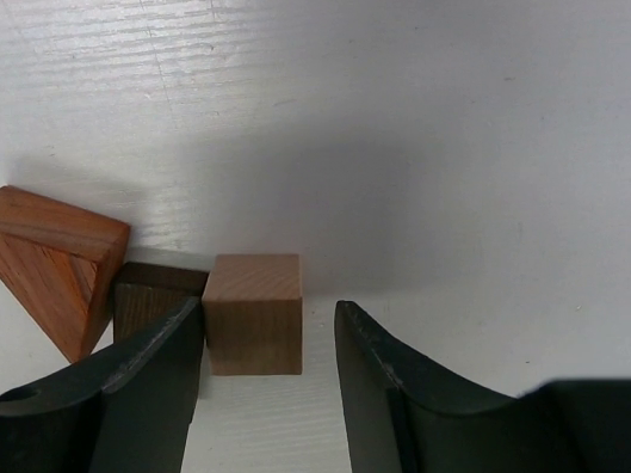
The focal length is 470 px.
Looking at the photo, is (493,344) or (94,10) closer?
(94,10)

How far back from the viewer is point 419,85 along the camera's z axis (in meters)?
0.143

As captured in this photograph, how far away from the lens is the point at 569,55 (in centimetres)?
14.3

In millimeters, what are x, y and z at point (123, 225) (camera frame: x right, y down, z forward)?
(-64, -4, 152)

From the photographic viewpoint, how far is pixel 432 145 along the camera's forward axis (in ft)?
0.494

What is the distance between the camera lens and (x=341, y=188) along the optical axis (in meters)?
0.154

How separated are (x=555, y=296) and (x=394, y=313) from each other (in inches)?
2.35

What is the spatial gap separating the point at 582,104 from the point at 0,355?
223 mm

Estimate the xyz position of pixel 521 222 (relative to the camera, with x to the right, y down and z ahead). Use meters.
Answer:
(0.070, -0.005, 0.163)

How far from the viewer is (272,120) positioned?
14.4 cm

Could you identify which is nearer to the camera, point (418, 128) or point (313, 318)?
point (418, 128)

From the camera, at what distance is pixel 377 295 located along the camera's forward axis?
17.1 cm

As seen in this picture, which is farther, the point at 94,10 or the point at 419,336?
the point at 419,336

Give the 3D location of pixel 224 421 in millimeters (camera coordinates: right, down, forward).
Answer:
(-38, 77, 190)

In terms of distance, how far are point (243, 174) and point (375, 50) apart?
0.054 meters

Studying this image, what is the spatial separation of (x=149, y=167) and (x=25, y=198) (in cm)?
4.1

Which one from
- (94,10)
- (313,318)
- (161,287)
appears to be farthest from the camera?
(313,318)

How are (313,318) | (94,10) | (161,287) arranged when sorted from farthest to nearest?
1. (313,318)
2. (161,287)
3. (94,10)

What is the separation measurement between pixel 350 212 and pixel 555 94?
0.071 meters

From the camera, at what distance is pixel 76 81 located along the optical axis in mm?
135

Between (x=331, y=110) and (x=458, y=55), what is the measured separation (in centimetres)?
4.0

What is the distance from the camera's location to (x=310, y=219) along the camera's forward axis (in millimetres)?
157

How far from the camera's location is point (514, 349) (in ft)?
0.605
